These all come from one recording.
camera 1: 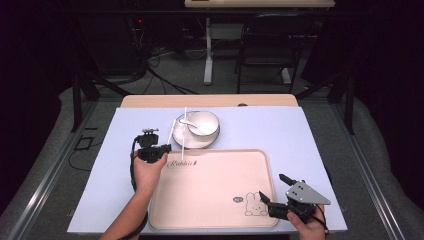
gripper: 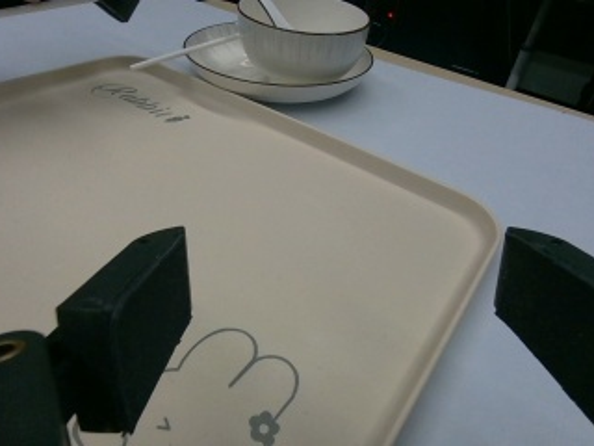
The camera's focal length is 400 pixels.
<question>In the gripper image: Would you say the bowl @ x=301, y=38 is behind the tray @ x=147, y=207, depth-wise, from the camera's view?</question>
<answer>yes</answer>
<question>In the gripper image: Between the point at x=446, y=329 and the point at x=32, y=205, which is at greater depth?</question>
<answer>the point at x=32, y=205</answer>
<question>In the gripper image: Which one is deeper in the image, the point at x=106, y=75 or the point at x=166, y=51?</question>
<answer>the point at x=166, y=51</answer>
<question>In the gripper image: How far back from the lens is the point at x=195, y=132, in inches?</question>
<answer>about 12.5 inches</answer>
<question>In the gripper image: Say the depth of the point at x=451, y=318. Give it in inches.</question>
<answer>about 7.3 inches</answer>
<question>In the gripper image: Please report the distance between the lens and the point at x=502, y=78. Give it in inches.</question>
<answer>about 56.7 inches</answer>
